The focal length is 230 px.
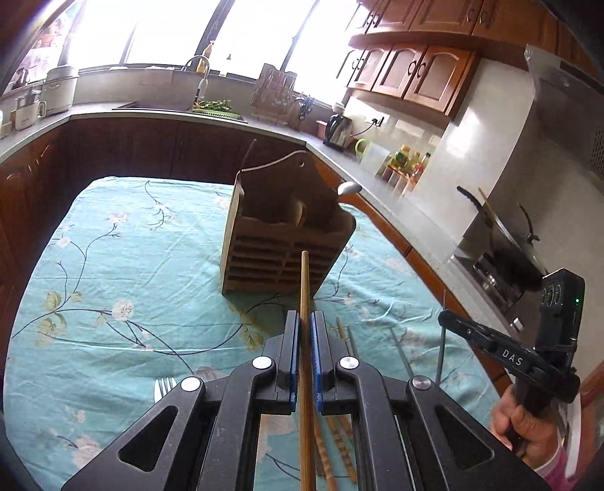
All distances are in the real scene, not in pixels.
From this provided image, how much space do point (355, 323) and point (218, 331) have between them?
8.95 inches

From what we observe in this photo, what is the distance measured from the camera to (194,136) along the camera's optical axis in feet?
3.541

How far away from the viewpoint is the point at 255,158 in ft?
4.269

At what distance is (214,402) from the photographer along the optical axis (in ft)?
0.205

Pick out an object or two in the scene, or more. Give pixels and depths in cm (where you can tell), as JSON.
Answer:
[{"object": "wooden chopstick", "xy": [305, 287]}, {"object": "fork", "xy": [162, 389]}, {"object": "slatted wooden utensil holder", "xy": [287, 246], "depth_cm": 31.2}, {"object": "spoon", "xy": [349, 187], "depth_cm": 35.4}, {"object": "cloth", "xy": [113, 264], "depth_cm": 28.1}]

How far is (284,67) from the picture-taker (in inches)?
59.03

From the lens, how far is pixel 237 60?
1.346m

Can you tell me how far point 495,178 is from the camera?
2.142ft

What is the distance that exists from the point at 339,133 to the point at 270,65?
73.9cm

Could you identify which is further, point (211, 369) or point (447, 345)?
point (447, 345)

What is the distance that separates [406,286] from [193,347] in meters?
0.486

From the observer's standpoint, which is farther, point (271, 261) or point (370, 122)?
point (370, 122)

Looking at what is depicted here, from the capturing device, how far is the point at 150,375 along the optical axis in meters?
0.208

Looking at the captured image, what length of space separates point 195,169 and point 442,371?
4.644 ft

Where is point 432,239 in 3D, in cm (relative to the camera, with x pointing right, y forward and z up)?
(47.9, 78.2, 6.5)

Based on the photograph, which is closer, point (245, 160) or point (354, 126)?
point (245, 160)

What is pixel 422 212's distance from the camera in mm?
1032

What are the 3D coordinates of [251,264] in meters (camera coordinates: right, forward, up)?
(-0.068, 0.316, -0.010)
